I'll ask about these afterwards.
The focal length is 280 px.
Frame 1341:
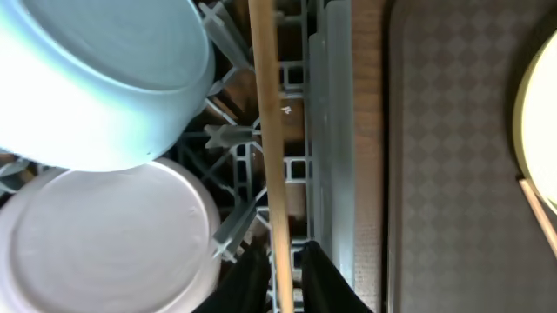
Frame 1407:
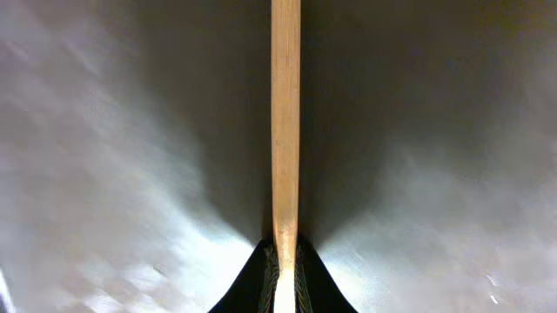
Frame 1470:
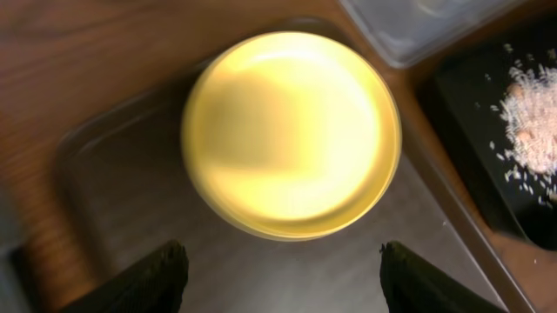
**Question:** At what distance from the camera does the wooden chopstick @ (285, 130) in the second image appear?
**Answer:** 3 inches

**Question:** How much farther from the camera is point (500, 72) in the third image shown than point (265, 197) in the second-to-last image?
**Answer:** 8 inches

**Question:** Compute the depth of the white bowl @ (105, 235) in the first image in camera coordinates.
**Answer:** 5 inches

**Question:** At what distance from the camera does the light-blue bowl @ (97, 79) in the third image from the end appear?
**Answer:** 4 inches

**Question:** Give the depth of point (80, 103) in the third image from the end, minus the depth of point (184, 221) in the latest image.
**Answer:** -6 inches

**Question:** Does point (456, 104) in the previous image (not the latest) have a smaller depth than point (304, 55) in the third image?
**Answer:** yes

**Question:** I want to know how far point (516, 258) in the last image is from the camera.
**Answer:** 10 inches

